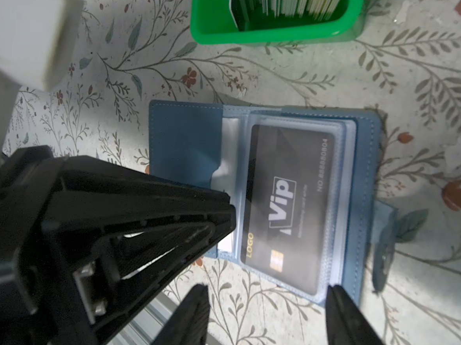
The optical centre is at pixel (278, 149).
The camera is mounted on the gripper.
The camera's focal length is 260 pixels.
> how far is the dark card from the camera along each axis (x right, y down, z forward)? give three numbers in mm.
(13, 2, 153)
